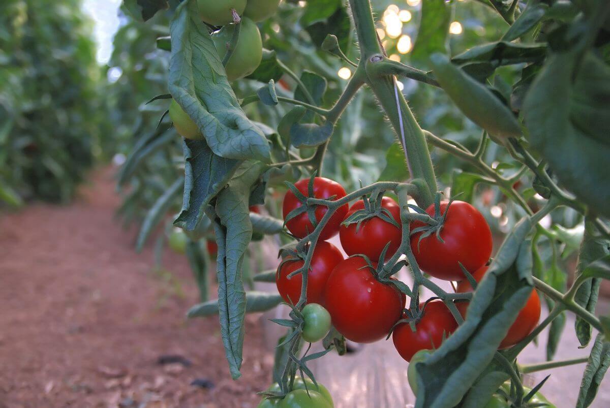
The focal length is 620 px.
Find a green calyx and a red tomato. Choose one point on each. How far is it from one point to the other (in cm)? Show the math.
Green calyx: at (371, 212), depth ~ 51.6 cm
Red tomato: at (361, 302), depth ~ 49.5 cm
Gap in the image plane ~ 7.2 cm
Depth gap = 51.6 - 49.5 = 2.1 cm
Distance = sqrt(gap in the image plane**2 + depth gap**2) = sqrt(7.2**2 + 2.1**2) = 7.5 cm
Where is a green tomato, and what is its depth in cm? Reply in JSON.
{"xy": [241, 50], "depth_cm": 53.6}
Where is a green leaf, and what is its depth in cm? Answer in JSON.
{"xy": [234, 257], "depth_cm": 48.8}
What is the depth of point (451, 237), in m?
0.483
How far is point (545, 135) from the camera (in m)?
0.375
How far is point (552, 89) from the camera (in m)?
0.368
